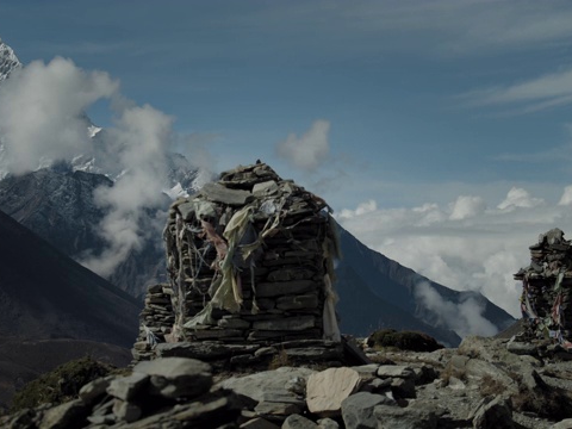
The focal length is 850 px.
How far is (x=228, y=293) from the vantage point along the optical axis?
19835mm

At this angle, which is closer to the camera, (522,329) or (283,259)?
(283,259)

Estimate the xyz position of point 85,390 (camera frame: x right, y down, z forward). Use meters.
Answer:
(-3.07, 2.69, 12.97)

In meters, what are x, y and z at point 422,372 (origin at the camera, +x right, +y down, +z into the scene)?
(3.09, 3.58, 19.38)

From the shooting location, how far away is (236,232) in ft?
65.4

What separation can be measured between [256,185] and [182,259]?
2.63m

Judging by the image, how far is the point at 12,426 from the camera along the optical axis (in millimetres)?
12915

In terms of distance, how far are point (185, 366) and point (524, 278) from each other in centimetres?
2707

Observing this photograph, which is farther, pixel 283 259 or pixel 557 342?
pixel 557 342

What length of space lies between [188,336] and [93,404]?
24.1ft

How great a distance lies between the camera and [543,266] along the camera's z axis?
1466 inches

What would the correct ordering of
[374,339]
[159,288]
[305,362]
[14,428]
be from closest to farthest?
[14,428]
[305,362]
[159,288]
[374,339]

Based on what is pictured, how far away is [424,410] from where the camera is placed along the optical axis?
14.3 m

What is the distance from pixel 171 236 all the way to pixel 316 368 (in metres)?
5.84

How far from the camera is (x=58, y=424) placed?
12.6m

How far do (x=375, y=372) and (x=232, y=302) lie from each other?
461 centimetres

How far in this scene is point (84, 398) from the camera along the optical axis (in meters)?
13.0

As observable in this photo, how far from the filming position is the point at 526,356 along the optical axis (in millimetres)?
28895

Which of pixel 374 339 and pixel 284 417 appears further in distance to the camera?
pixel 374 339

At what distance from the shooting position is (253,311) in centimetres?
1969

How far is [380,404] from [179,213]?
9.08m

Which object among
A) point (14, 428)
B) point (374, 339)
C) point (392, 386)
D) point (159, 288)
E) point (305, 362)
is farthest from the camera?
point (374, 339)

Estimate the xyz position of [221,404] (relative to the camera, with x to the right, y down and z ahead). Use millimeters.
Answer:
(-945, 2763, 12366)
